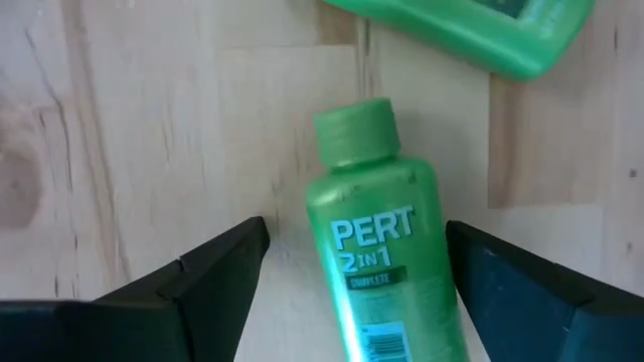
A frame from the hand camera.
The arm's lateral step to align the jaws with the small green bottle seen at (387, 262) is 0.6 centimetres to the right.
